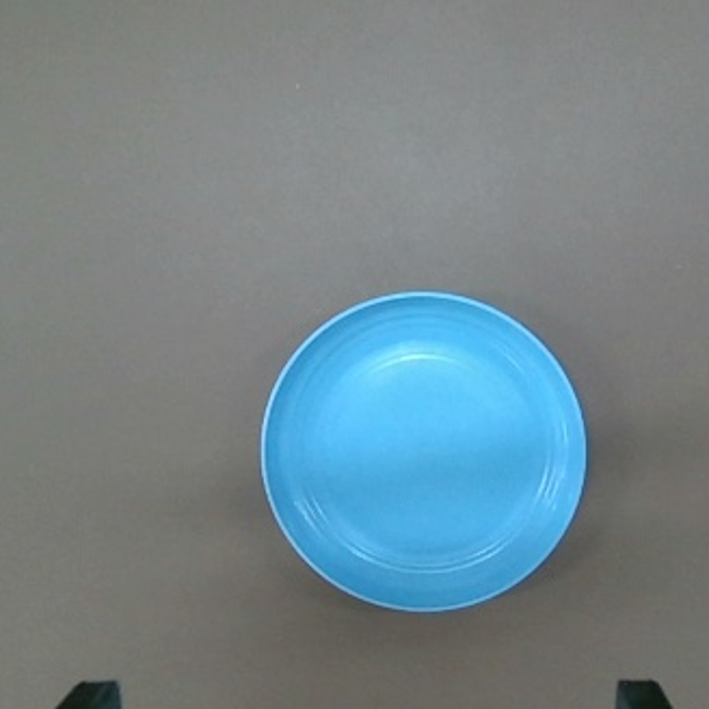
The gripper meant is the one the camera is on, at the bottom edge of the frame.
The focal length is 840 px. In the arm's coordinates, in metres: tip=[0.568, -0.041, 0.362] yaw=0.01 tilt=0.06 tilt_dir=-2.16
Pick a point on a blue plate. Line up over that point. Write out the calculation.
Blue plate: at (424, 429)
Spot straight below the gripper: (427, 403)
Error right in the picture ≈ -0.002 m
Error up in the picture ≈ -0.016 m
Picture right, in the arm's axes = (cos(yaw), sin(yaw)) = (cos(0.01), sin(0.01)) = (1.000, 0.010)
Picture up, in the arm's axes = (-sin(yaw), cos(yaw)) = (-0.010, 1.000)
Move = error right · picture right + error up · picture up = -0.002 · (1.000, 0.010) + (-0.016) · (-0.010, 1.000) = (-0.002, -0.016) m
Goal = tip + move = (0.568, -0.041) + (-0.002, -0.016) = (0.566, -0.057) m
Distance to move = √((-0.002)² + (-0.016)²) = 0.016 m
Lined up already (within 0.02 m)? 0.016 < 0.02, so yes
